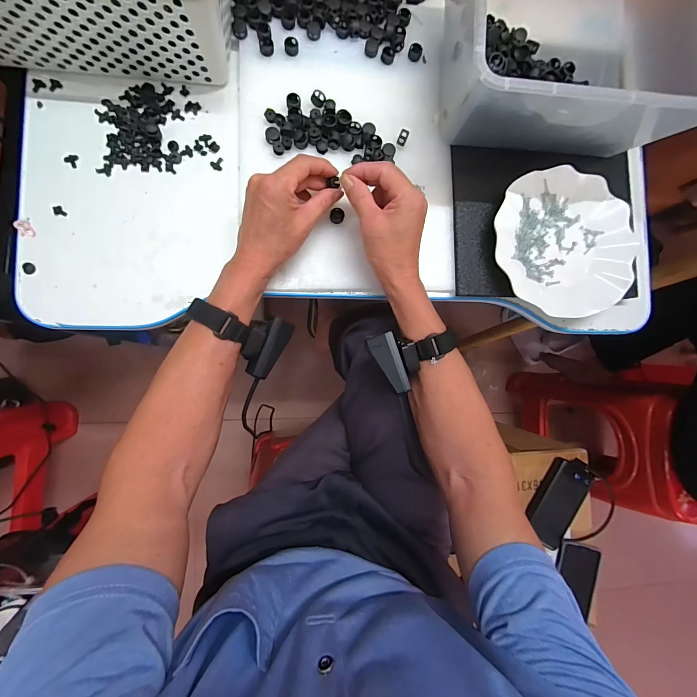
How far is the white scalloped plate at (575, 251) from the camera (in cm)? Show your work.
Endpoints: (565, 164), (565, 319)
Real size ~ 19.4 cm
Size in the image = 319 - 164 = 155 px
Focal length ~ 330 px
Distance = focal length * real size / size in the image = 330 * 19.4 / 155 = 41.3 cm
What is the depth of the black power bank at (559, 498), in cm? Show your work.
Endpoints: (581, 460), (539, 539)
Real size ~ 16.5 cm
Size in the image = sqrt((581 - 539)**2 + (539 - 460)**2) = 89 px
Distance = focal length * real size / size in the image = 330 * 16.5 / 89 = 61.2 cm
